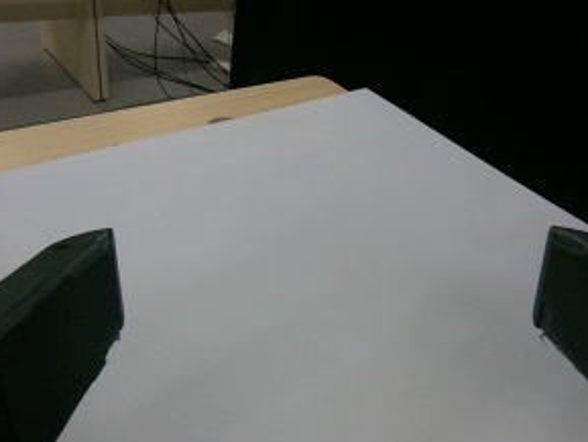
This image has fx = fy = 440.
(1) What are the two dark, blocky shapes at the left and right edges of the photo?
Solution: They are the two fingers of the gripper.
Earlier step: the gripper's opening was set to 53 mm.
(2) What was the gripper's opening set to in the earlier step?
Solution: 53 mm
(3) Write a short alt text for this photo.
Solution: An open dark gripper is held over an empty white surface on a wooden table.
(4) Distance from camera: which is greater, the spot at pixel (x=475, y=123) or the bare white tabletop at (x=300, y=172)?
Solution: The spot at pixel (x=475, y=123)
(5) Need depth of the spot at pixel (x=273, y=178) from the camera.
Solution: 47.1 cm
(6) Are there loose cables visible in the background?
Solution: Yes, several thin dark cables hang down and lie on the floor in the background.
